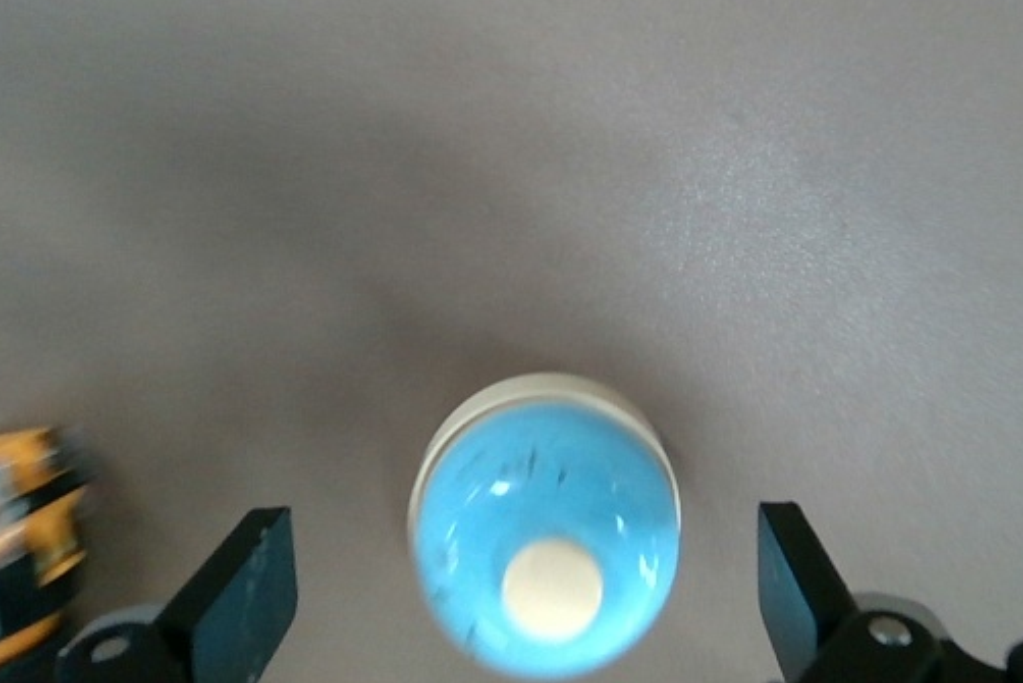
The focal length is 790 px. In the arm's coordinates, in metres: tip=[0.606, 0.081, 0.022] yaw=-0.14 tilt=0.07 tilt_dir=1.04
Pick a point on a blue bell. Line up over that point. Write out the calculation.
Blue bell: pixel (543, 527)
Going straight down, the gripper lands at: (525, 518)
Error right in the image ≈ 0.004 m
Error up in the image ≈ 0.002 m
Image right, in the arm's axes = (cos(yaw), sin(yaw)) = (cos(-0.14), sin(-0.14)) = (0.990, -0.140)
Image up, in the arm's axes = (-sin(yaw), cos(yaw)) = (0.140, 0.990)
Move = error right × image right + error up × image up = 0.004 × (0.990, -0.140) + 0.002 × (0.140, 0.990) = (0.004, 0.001) m
Goal = tip + move = (0.606, 0.081) + (0.004, 0.001) = (0.610, 0.082) m
Length of the move = √(0.004² + 0.001²) = 0.004 m
Lined up before the move (within 0.02 m)? 0.004 < 0.02, so yes
